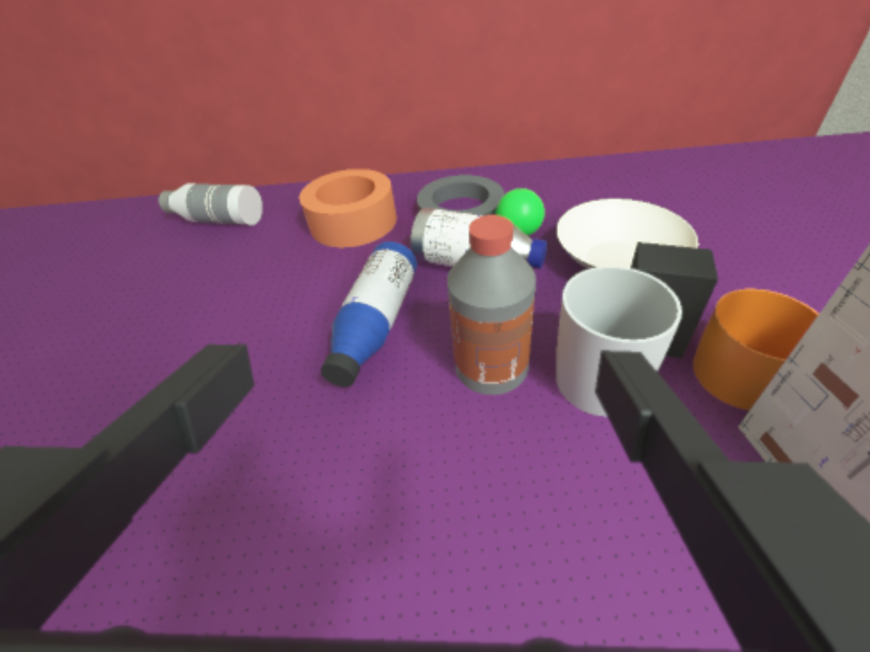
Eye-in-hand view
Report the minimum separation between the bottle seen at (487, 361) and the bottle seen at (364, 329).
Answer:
0.06 m
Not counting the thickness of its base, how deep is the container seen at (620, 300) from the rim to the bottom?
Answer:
0.09 m
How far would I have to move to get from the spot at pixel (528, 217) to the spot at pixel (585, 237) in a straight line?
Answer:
0.07 m
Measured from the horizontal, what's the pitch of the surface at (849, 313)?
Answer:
90°
